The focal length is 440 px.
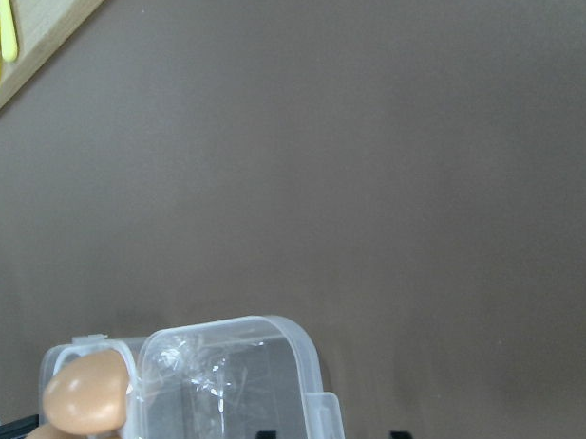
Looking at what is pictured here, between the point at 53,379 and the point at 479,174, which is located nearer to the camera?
the point at 479,174

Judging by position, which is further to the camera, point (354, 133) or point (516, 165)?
point (354, 133)

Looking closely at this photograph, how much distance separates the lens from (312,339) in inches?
8.16

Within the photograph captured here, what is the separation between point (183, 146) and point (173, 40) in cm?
7.7

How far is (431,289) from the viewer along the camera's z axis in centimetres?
17.6

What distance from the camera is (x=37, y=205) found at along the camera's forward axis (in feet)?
1.305

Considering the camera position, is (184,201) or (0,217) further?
(0,217)

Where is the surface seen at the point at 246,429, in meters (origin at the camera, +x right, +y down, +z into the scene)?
(-0.024, 0.107, 0.224)

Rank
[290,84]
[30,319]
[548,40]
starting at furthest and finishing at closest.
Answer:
[30,319] → [290,84] → [548,40]

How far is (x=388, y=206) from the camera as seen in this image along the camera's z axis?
0.191 m

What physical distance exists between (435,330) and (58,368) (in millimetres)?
240

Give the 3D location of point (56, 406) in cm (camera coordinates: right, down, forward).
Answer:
(-12.0, 9.5, 22.4)

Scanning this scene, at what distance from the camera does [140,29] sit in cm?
32.0

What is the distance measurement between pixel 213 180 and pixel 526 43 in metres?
0.171

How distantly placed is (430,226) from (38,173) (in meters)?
0.370

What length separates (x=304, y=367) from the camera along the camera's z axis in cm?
19.4

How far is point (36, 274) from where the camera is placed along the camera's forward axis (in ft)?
1.271

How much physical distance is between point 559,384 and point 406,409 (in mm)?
58

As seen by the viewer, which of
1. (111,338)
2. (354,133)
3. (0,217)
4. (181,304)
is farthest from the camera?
(0,217)

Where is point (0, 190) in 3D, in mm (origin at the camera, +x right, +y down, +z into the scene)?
(-303, -31, 454)

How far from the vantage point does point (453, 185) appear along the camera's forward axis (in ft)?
0.573

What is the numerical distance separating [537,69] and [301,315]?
143 mm

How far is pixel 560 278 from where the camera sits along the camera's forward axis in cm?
15.0
